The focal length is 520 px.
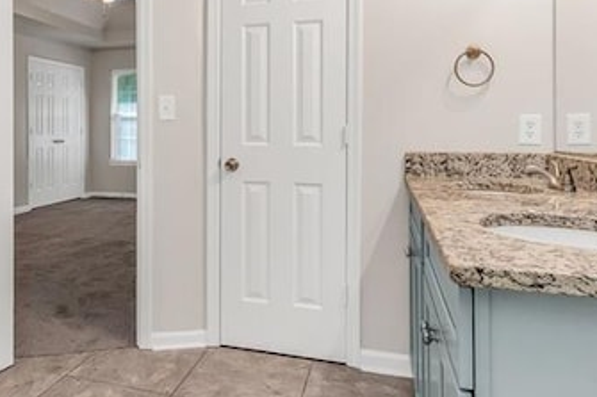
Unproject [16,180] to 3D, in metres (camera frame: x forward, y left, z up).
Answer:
(5.91, 3.46, 0.20)

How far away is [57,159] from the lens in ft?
22.2

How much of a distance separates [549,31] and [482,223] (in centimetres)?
127

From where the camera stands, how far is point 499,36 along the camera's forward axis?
2.25 metres

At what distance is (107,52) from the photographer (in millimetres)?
7347

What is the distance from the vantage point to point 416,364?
205cm

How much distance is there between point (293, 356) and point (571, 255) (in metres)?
1.71

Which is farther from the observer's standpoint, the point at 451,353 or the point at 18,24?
the point at 18,24

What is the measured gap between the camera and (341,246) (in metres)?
2.44

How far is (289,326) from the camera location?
2518 mm

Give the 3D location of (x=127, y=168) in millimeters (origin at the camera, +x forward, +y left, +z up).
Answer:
(7567, 2600, 452)

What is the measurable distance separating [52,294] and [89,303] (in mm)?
315

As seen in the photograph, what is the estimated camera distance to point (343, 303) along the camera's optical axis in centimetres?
247

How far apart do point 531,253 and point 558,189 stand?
3.88ft

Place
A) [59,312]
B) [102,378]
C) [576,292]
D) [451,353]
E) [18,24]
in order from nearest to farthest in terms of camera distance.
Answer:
1. [576,292]
2. [451,353]
3. [102,378]
4. [59,312]
5. [18,24]

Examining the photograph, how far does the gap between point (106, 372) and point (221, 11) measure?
1696mm

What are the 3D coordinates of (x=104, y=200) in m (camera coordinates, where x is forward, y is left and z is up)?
(7.29, 2.85, -0.04)

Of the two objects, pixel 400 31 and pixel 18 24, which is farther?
pixel 18 24

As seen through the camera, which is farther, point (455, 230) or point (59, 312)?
point (59, 312)

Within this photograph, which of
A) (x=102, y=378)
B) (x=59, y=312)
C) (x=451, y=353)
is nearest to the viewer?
(x=451, y=353)

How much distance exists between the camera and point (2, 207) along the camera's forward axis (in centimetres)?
206

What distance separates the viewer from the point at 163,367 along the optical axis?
2305 mm

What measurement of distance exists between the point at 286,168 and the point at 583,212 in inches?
47.4
